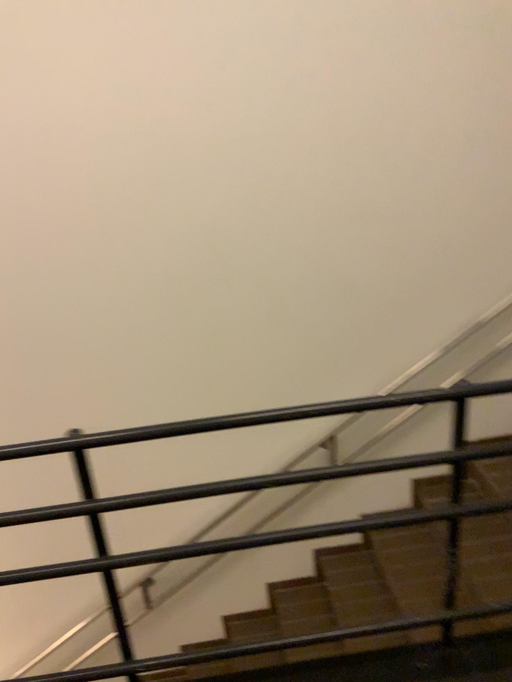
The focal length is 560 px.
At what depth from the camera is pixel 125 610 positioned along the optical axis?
3.12 metres

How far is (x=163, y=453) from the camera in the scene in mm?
2785

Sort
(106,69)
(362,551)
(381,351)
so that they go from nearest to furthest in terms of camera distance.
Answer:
(106,69), (381,351), (362,551)

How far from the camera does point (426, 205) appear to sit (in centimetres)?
244

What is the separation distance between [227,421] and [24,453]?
0.49m

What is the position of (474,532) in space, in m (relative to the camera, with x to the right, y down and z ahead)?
(0.95, 0.87, 2.45)

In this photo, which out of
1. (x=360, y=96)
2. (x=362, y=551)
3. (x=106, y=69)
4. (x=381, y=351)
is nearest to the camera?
(x=106, y=69)

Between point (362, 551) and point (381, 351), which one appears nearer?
point (381, 351)

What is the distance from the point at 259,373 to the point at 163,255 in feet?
2.33

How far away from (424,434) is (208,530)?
3.95 feet

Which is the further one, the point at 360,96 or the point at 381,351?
the point at 381,351

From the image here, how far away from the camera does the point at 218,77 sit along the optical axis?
2148 millimetres

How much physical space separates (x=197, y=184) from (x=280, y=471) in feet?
3.90

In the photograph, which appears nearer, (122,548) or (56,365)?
(56,365)

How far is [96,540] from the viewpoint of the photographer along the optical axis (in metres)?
1.45

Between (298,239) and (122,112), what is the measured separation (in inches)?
34.2

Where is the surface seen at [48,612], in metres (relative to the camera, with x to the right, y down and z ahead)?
(-1.12, 1.51, 3.06)

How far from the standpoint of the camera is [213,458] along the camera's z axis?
109 inches

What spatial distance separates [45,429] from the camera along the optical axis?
2.65 meters

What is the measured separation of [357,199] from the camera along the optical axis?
2.40 meters

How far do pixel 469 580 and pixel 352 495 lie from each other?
2.62ft

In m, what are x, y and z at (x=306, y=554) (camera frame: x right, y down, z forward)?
(0.28, 1.21, 3.09)

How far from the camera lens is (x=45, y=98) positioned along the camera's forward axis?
2.11m
